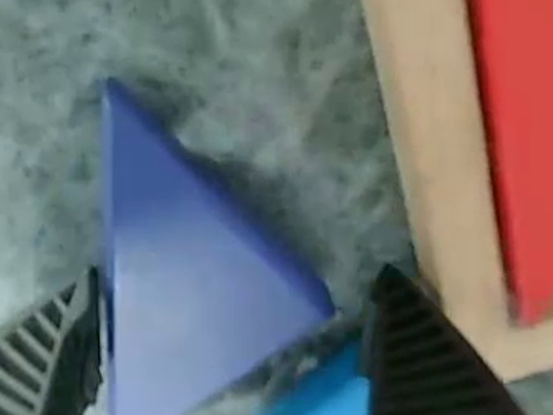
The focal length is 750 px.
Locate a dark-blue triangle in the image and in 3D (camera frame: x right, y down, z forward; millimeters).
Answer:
(185, 281), at (-13, 11, 106)

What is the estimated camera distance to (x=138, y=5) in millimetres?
96

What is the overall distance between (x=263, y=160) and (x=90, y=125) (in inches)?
1.01

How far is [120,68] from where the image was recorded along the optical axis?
0.100 metres

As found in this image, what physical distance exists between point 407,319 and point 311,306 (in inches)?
0.55

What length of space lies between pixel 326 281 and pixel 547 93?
44 mm

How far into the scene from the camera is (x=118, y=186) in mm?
99

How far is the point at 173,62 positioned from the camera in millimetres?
101

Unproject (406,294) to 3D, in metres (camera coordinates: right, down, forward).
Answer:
(0.019, 0.013, 0.117)

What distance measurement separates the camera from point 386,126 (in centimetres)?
11.2

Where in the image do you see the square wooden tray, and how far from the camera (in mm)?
[401,48], 96 mm

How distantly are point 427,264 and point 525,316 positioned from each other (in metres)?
0.017

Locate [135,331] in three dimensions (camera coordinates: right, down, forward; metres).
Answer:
(-0.021, 0.018, 0.108)

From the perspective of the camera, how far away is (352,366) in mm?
123

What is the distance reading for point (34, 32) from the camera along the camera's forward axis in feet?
0.313

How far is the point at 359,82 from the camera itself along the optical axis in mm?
108
